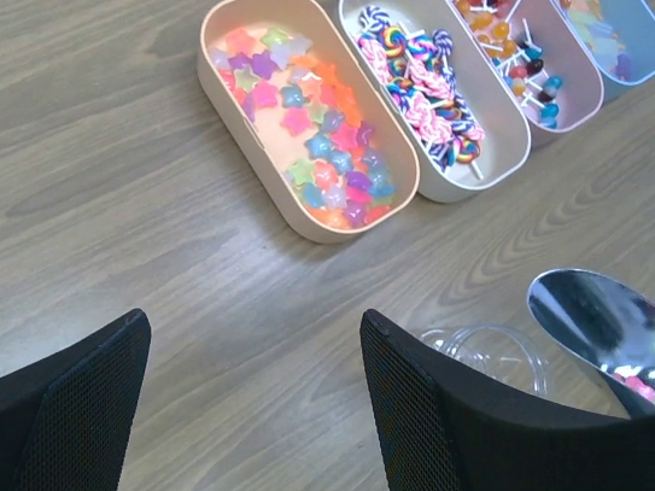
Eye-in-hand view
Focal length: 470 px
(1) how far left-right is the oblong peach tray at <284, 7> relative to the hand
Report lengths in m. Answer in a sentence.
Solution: The sideways correction needed to align the end effector with the oblong peach tray at <284, 7> is 0.016 m to the right.
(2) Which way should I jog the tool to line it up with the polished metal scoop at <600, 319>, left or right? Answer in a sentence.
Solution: With respect to the fingers, the polished metal scoop at <600, 319> is located on the right.
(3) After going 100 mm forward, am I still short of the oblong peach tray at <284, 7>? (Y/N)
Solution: Y
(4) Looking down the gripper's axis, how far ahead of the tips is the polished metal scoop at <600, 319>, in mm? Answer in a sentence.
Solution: Moving straight along its axis, the tool tip reaches the level of the polished metal scoop at <600, 319> after 49 mm.
